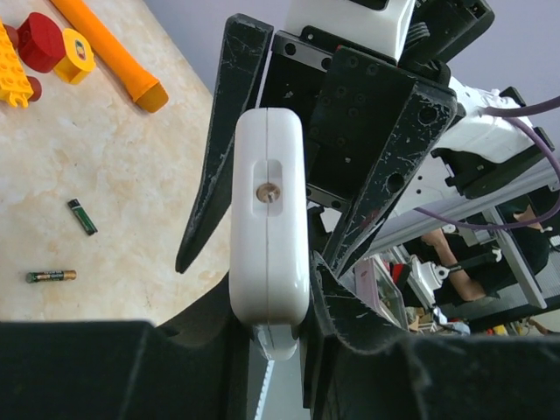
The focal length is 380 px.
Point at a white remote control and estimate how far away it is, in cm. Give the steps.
Position in the image: (267, 219)
Edges: (230, 234), (307, 234)
Span in the image = 307 − 230 = 77 px
True span ≈ 1.7 cm
Depth = focal length × true span / span in the image = 380 × 1.7 / 77 = 8.4 cm
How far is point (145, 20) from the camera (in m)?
0.70
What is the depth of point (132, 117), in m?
0.56
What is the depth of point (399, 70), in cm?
17.7
